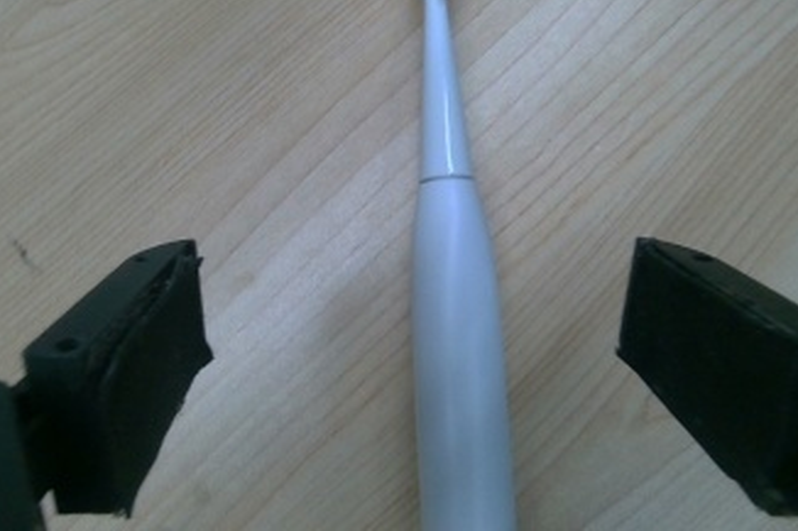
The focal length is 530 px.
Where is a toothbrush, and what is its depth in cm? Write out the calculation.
Location: (456, 329)
Edge pixels: (414, 240), (487, 236)
Apparent size = √((487 − 414)² + (240 − 236)²) = 73 px
Physical size ≈ 2.0 cm
Depth = focal length × physical size / apparent size = 530 × 2.0 / 73 = 14.5 cm
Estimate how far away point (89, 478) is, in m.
0.067
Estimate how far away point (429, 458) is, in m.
0.139
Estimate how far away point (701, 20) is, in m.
0.160
